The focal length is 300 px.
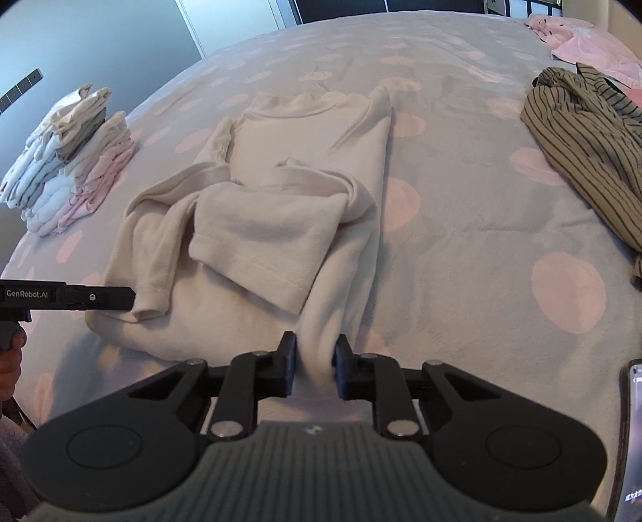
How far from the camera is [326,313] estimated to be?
5.79 inches

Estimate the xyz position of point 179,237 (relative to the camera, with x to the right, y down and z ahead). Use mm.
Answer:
(-95, -23, 192)

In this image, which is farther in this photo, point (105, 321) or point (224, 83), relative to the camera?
point (224, 83)

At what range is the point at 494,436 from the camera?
0.161 feet

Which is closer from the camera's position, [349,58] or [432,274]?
[432,274]

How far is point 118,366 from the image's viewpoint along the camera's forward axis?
22.6 centimetres

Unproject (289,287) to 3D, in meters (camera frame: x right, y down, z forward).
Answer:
(-0.014, 0.008, 0.154)

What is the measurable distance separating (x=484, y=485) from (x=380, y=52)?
75.3cm

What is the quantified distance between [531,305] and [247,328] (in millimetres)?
189

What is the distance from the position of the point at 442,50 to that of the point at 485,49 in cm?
12.6

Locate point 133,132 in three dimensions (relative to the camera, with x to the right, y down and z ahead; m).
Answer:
(-0.507, -0.386, 0.658)

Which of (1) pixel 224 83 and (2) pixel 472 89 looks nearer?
(2) pixel 472 89

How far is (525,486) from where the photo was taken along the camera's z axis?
34mm

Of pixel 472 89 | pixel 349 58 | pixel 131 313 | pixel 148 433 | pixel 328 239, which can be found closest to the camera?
pixel 148 433

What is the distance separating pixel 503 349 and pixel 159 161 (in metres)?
0.545

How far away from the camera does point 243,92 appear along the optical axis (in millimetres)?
552

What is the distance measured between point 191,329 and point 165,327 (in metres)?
0.023

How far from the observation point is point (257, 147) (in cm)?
37.1

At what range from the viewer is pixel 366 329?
196mm

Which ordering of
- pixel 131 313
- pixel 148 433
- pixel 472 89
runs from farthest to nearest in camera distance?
pixel 472 89
pixel 131 313
pixel 148 433

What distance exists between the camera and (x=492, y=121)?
0.298m

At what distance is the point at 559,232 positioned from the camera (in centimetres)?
19.1

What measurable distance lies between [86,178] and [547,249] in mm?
667
